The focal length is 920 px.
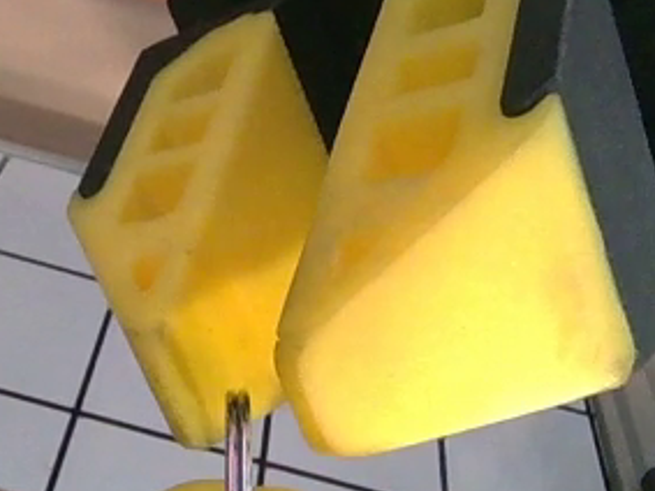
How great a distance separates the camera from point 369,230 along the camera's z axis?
3.66 inches

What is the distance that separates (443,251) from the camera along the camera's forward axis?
9.1 cm

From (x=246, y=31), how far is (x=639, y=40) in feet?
0.20

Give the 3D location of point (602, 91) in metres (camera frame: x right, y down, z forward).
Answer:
(0.031, -0.018, 0.108)

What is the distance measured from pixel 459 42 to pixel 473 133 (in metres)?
0.02

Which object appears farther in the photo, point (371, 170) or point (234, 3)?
point (234, 3)

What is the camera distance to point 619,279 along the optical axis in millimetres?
101

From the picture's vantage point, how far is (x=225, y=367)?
4.18 inches

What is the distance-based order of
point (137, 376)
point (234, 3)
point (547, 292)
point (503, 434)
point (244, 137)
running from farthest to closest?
point (503, 434) → point (137, 376) → point (234, 3) → point (244, 137) → point (547, 292)

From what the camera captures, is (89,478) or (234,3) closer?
(234,3)

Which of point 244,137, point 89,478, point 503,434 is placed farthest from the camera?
point 503,434

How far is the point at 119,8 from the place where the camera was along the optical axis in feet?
2.05

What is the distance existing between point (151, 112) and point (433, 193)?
0.175 feet

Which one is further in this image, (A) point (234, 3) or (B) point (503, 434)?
(B) point (503, 434)

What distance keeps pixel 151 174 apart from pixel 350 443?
46mm

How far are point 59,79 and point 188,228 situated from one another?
1.946 feet

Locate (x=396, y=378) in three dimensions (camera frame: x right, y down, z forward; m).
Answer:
(0.007, 0.013, 0.094)

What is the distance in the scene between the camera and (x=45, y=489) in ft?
1.40

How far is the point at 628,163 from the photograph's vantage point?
0.369 feet

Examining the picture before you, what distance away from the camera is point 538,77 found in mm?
95

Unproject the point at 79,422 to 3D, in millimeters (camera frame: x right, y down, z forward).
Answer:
(-127, 90, 461)

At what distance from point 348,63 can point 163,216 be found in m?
0.05

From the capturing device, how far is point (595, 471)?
557mm
